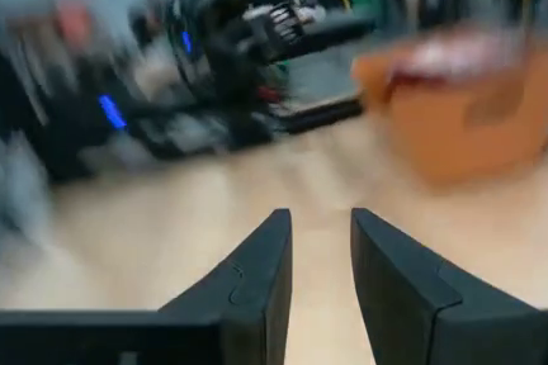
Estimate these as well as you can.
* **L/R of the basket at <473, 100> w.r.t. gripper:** Right
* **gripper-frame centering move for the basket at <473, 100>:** 7.0 inches to the right; 1.5 inches down
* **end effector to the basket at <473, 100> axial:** 12.0 inches
